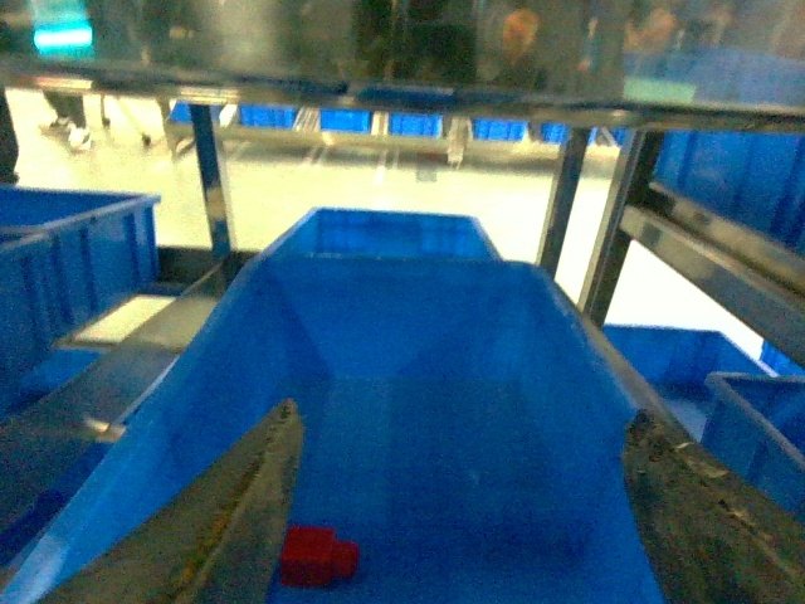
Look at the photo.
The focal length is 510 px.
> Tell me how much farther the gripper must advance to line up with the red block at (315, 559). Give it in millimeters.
140 mm
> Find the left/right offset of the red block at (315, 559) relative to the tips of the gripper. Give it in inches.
3.0 in left
